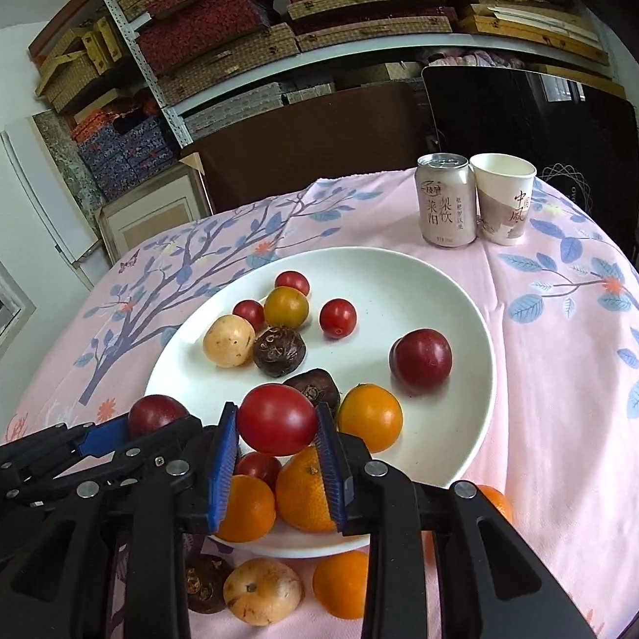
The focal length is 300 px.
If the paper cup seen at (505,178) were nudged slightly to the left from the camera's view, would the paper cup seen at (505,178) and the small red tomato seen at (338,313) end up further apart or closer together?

Closer together

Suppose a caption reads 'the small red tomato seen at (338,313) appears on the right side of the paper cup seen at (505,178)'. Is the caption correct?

No

